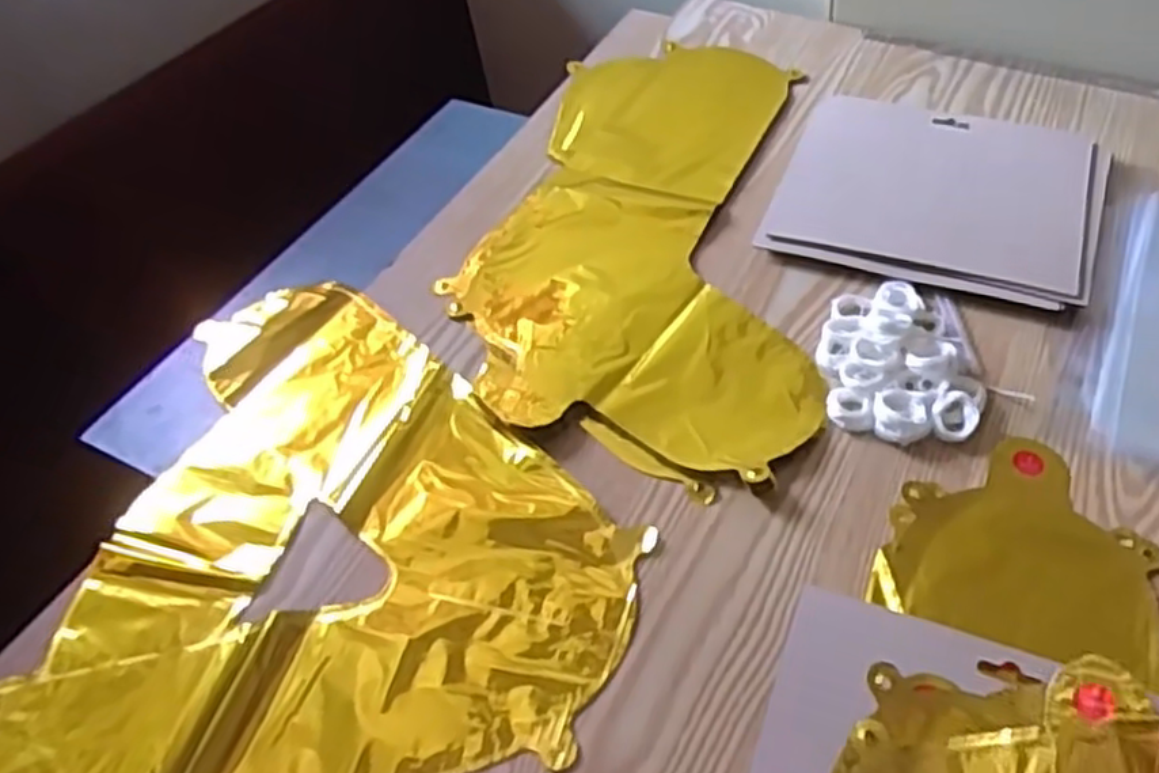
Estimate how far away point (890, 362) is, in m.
0.517
